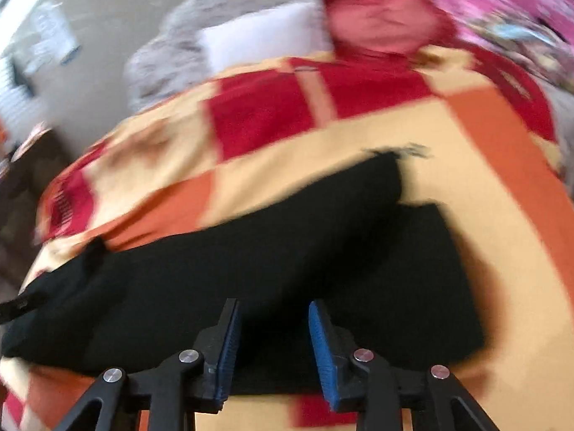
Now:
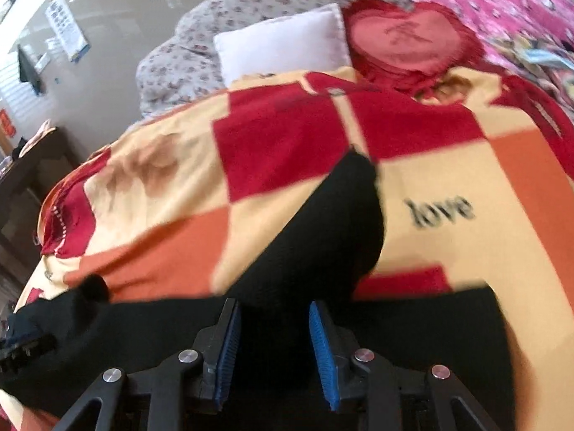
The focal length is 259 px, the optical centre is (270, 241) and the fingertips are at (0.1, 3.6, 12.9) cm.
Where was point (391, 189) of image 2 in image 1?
[356, 140]
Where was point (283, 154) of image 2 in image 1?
[264, 120]
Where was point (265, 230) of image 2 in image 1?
[250, 180]
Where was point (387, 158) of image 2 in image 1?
[352, 116]
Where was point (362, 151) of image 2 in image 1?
[331, 112]
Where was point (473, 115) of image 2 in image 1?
[428, 78]
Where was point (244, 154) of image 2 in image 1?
[231, 124]
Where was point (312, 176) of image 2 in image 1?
[290, 136]
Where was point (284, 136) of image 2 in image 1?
[264, 106]
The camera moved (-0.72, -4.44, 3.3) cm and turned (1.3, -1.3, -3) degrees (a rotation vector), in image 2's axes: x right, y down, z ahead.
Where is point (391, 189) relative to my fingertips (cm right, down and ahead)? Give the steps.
Match in image 1: (356, 140)
Lens distortion: too large to triangulate
Depth by eye ≈ 19.3 cm
Right of the camera ≈ 10.0 cm
Down from the camera ≈ -4.3 cm
Offset = (right, down, depth) - fingertips = (10.0, -4.3, 19.3) - (0.1, 3.6, 12.9) = (9.9, -7.9, 6.4) cm
Between the fingers? no
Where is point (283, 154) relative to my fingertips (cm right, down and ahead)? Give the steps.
Match in image 1: (264, 120)
Lens distortion: too large to triangulate
Depth by eye ≈ 23.0 cm
Right of the camera ≈ 1.2 cm
Down from the camera ≈ -8.1 cm
Offset = (right, down, depth) - fingertips = (1.2, -8.1, 23.0) - (0.1, 3.6, 12.9) = (1.1, -11.7, 10.1) cm
Between the fingers? no
